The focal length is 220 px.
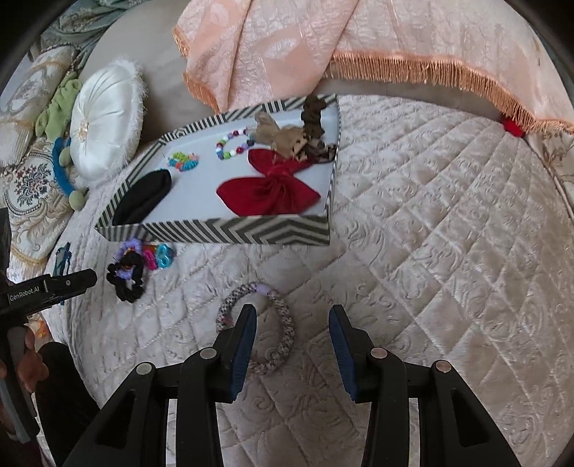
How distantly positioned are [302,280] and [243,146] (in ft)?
0.678

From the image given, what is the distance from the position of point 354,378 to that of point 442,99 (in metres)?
0.453

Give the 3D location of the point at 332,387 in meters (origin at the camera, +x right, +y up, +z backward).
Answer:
(0.025, -0.076, -0.110)

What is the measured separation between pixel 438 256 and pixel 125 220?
338 millimetres

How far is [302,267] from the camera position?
159 mm

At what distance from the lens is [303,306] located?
0.468 ft

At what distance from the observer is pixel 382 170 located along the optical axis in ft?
0.633

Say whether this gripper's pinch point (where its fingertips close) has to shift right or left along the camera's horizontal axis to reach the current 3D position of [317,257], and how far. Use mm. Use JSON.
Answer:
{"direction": "right", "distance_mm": 20}

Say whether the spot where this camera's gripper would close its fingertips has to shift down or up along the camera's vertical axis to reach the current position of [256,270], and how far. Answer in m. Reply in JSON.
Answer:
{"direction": "up", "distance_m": 0.025}

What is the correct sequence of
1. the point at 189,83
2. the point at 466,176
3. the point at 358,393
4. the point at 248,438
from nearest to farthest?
the point at 358,393, the point at 248,438, the point at 466,176, the point at 189,83

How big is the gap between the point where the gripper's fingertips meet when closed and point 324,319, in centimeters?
2.2

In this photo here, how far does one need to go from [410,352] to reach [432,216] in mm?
110

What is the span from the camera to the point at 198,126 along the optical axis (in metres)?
0.313

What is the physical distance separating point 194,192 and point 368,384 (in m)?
0.259

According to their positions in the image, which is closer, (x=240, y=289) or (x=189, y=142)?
(x=240, y=289)

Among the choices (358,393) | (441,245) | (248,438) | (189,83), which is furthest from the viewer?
(189,83)

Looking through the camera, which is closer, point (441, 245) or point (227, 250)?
point (441, 245)

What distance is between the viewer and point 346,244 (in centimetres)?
16.0

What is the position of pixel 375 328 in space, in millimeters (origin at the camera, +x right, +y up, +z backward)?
(53, -45, -123)

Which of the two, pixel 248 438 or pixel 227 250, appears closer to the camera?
pixel 248 438

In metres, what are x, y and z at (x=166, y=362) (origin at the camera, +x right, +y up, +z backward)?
(-0.095, -0.084, -0.139)

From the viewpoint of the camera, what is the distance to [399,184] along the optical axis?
179mm

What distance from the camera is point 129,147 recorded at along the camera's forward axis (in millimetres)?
388

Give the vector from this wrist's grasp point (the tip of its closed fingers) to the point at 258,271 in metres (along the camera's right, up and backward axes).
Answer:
(-0.024, 0.024, -0.037)

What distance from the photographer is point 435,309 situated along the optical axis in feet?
0.386

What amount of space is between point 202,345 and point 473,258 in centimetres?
21.3

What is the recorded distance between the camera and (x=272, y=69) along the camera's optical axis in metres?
0.297
